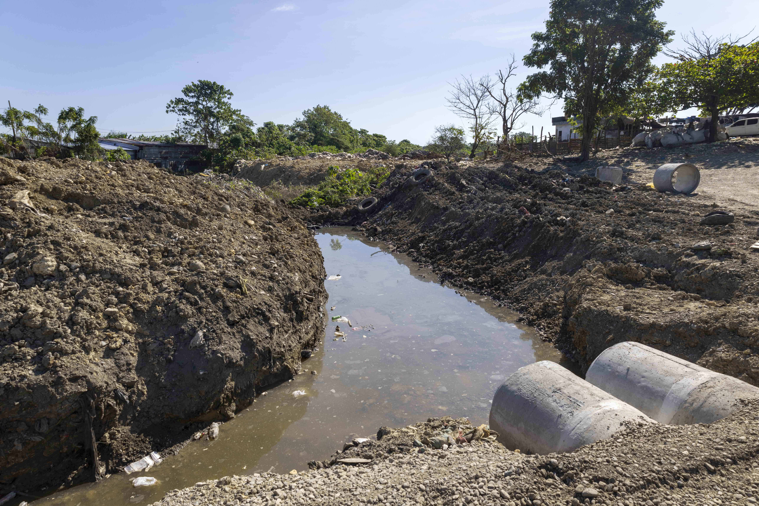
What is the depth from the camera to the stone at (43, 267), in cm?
475.8
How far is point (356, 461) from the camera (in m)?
3.834
